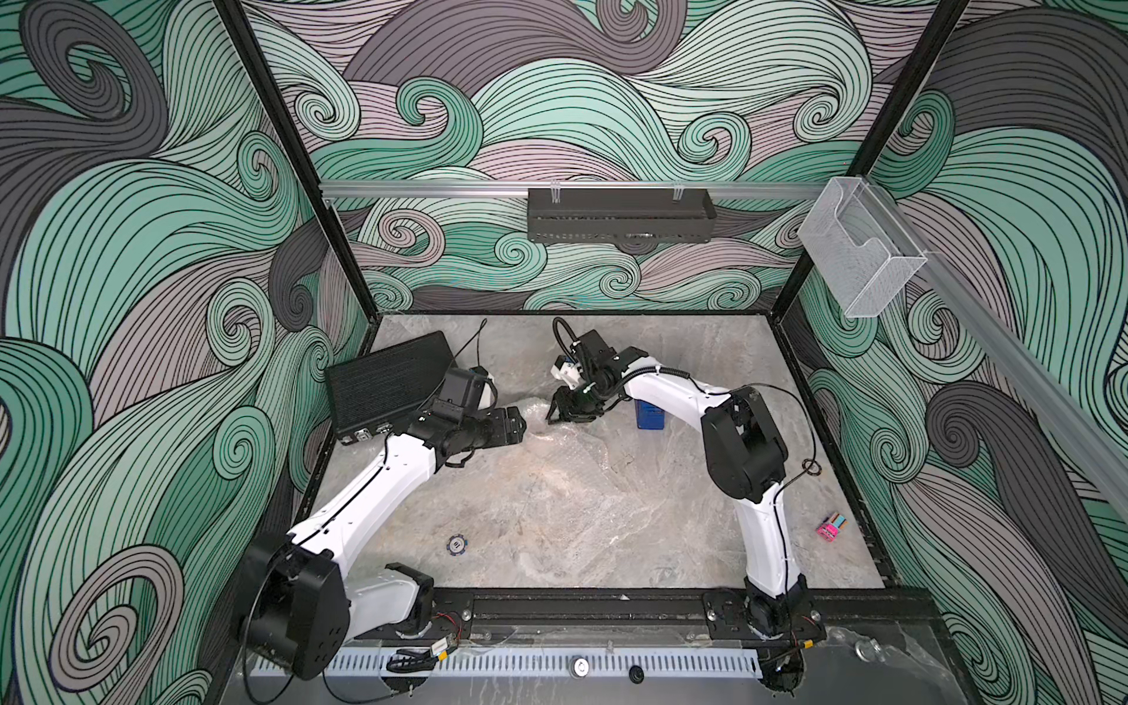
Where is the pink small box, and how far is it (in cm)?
(828, 530), 82.3 cm
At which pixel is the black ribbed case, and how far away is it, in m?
(371, 395), 0.984 m
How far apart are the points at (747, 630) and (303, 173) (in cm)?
124.8
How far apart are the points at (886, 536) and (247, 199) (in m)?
1.407
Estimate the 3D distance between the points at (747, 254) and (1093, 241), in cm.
62.9
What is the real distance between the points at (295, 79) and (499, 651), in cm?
110.2
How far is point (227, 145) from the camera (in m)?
0.737
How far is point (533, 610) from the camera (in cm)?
76.3
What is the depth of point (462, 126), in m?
0.886
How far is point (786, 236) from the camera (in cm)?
109.0
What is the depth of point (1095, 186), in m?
0.538
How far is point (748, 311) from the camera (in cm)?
127.5
